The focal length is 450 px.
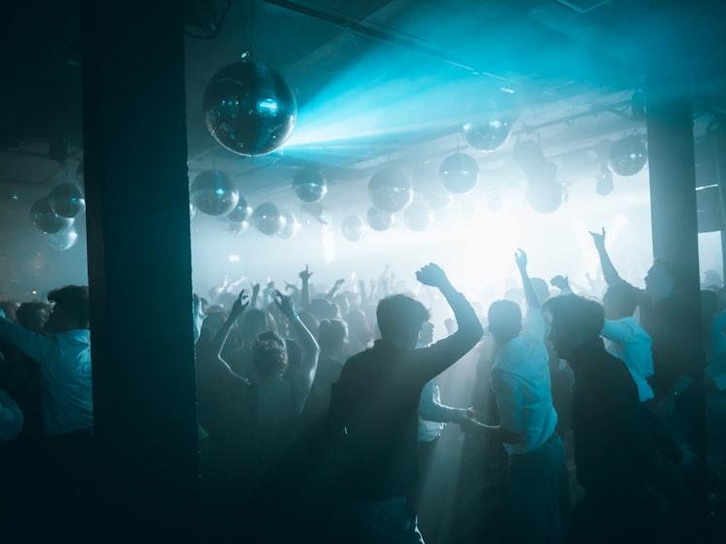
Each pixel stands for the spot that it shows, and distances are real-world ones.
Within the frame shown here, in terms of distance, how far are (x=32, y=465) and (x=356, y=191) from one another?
373 inches

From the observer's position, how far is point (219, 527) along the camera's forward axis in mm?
3613

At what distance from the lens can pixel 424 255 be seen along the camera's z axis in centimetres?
1795

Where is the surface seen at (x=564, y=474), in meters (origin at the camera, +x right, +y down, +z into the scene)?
(1.45, 1.46, 3.17)

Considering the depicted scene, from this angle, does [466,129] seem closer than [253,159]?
Yes

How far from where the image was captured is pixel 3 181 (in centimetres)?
960

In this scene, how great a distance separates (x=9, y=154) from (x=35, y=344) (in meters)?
6.35

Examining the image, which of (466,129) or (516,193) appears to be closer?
(466,129)

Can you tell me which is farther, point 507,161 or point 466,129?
point 507,161

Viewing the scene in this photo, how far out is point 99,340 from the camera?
156cm

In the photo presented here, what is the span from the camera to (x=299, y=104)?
5447 mm

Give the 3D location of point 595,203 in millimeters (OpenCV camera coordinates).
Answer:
(7726, -2270, 14495)

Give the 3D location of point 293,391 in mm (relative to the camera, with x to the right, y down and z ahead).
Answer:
(-478, 838, 3202)

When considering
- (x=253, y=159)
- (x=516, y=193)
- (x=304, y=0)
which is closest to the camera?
(x=304, y=0)

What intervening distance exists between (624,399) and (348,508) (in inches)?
53.0

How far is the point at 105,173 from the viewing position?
151 centimetres

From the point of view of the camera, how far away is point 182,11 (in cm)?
166

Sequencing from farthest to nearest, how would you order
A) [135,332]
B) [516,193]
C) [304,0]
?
[516,193] → [304,0] → [135,332]

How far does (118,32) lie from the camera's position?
5.11 ft

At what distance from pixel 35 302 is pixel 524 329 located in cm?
431

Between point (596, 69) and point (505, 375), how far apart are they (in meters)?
3.27

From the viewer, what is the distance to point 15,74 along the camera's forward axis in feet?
15.5

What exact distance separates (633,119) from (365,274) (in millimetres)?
12880
